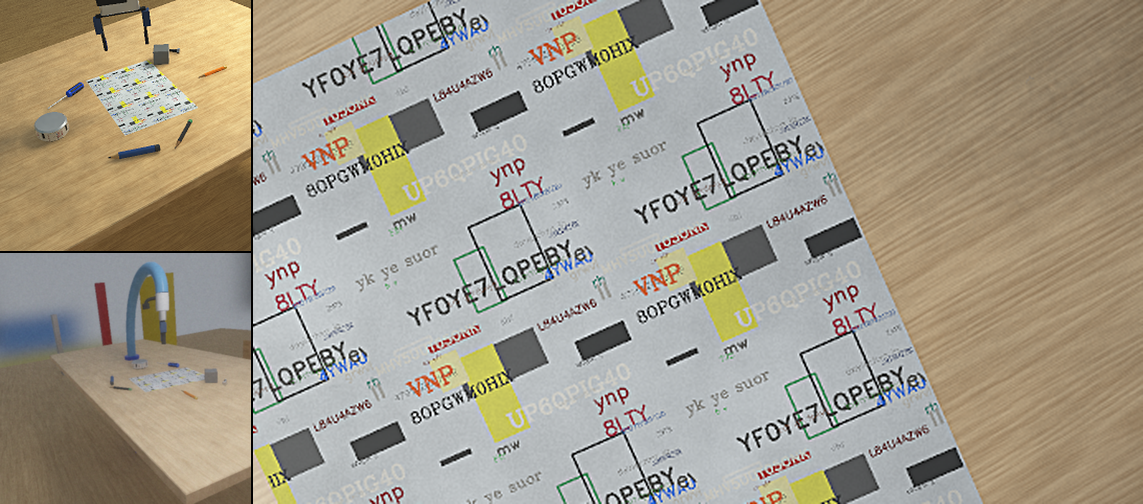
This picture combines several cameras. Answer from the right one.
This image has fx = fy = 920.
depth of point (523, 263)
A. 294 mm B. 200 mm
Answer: A
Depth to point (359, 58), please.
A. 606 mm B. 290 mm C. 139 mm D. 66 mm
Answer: B
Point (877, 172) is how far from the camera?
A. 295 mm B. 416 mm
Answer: A
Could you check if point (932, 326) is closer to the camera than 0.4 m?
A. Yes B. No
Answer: A
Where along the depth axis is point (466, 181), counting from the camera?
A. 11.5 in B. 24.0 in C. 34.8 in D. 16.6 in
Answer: A
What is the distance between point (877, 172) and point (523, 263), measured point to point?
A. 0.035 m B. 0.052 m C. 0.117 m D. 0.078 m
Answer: C
